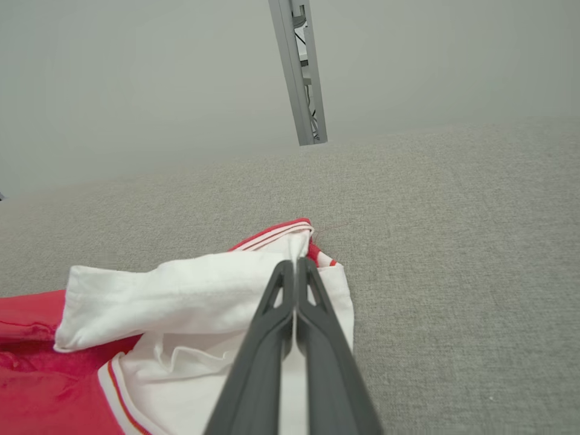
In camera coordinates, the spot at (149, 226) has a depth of 11.6 inches.
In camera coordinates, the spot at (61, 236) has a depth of 12.7 inches.
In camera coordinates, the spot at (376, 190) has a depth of 10.6 inches.
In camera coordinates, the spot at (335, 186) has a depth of 11.4 inches.
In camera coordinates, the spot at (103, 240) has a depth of 11.6 inches.
